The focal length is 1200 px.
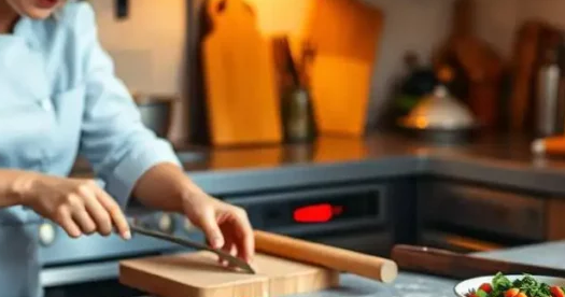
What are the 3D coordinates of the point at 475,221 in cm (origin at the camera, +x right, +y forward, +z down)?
(50, 316, 19)

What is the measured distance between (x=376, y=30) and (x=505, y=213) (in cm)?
90

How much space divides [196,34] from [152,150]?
143cm

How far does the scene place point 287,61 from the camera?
3728mm

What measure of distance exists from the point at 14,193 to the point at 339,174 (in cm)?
145

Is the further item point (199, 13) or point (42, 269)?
point (199, 13)

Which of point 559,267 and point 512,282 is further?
point 559,267

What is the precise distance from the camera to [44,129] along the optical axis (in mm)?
2141

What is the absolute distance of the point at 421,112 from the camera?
359cm

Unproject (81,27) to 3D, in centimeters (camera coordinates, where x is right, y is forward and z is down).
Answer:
(-37, 221, -22)

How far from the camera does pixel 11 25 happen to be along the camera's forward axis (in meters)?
2.13

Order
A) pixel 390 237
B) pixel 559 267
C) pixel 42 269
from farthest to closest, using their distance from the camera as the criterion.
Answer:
pixel 390 237
pixel 42 269
pixel 559 267

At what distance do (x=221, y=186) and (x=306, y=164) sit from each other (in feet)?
0.89

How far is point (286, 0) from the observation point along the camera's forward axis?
3748 mm

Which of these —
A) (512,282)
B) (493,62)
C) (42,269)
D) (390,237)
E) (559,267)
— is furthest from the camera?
(493,62)

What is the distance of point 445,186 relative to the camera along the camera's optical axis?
10.6ft

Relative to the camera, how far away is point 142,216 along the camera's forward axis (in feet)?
9.13

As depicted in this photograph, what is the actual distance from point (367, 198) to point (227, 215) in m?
1.27

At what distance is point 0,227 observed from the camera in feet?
6.90

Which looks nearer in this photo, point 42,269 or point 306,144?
point 42,269

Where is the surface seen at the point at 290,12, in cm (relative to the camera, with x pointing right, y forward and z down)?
(2, 376, -43)

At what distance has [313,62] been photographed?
3760 millimetres

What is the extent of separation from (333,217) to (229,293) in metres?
1.36
